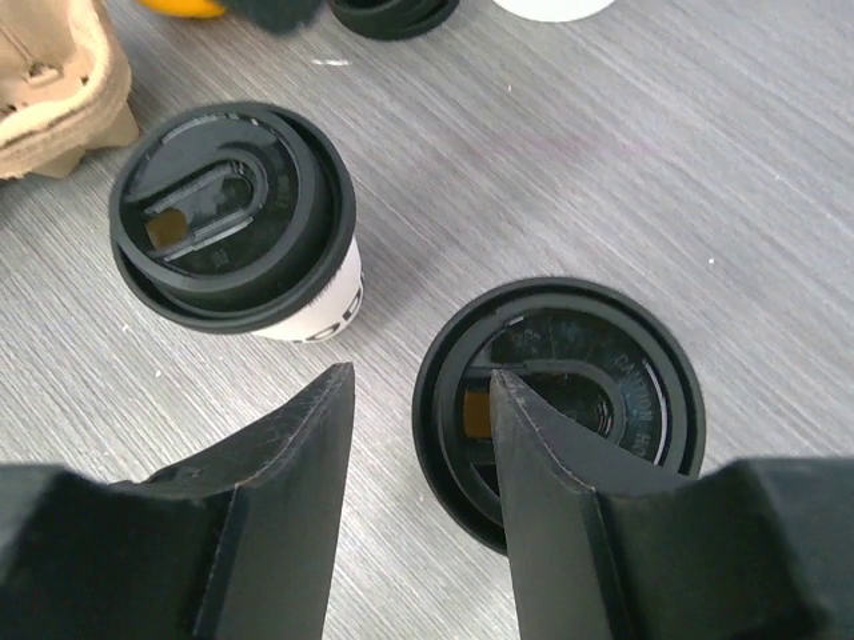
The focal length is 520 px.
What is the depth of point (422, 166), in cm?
30.8
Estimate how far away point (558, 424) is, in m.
0.100
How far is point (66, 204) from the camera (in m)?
0.316
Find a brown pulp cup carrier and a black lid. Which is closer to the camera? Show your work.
Brown pulp cup carrier: at (63, 60), depth ~ 31.0 cm
Black lid: at (223, 216), depth ~ 17.6 cm
Compare the depths: 17.6 < 31.0
Answer: black lid
